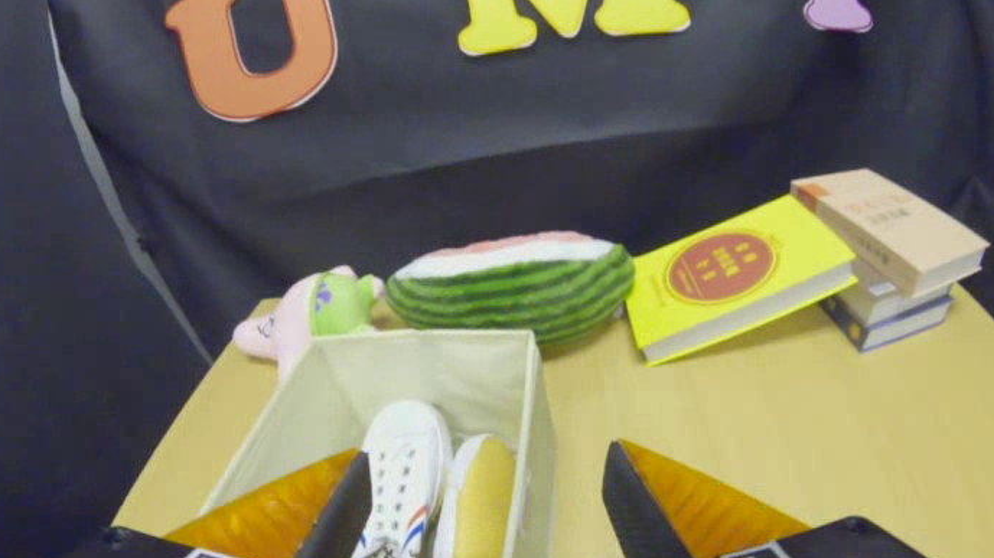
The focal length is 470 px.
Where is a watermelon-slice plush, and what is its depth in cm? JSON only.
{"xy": [512, 286], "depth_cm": 48.1}
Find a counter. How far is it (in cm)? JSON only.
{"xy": [841, 423], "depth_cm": 35.0}
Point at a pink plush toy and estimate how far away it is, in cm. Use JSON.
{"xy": [300, 315], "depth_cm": 51.3}
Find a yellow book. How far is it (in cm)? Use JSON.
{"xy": [732, 276], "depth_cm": 48.6}
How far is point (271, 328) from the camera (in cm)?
55.9
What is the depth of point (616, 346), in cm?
52.9
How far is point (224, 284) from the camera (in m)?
0.83
